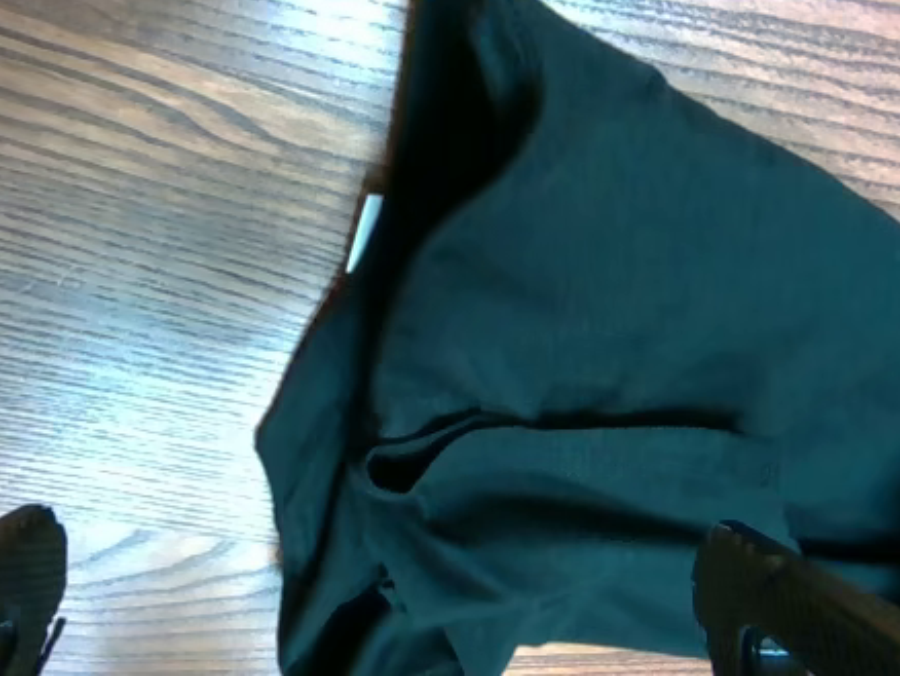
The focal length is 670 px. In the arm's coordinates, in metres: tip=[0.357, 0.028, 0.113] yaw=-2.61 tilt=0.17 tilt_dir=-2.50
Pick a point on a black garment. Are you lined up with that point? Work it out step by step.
Black garment: pixel (640, 348)
Where the gripper would land: (316, 250)
Gap right in the image ≈ 0.112 m
Gap up in the image ≈ -0.040 m
Image right, in the arm's axes = (cos(yaw), sin(yaw)) = (cos(-2.61), sin(-2.61)) = (-0.862, -0.507)
Image up, in the arm's axes = (-sin(yaw), cos(yaw)) = (0.507, -0.862)
Move = gap right × image right + gap up × image up = 0.112 × (-0.862, -0.507) + (-0.040) × (0.507, -0.862) = (-0.117, -0.022) m
Target = tip + move = (0.357, 0.028) + (-0.117, -0.022) = (0.240, 0.006) m
Distance to move = √((-0.117)² + (-0.022)²) = 0.119 m
Lined up (within 0.02 m)? 0.119 ≥ 0.02, so no
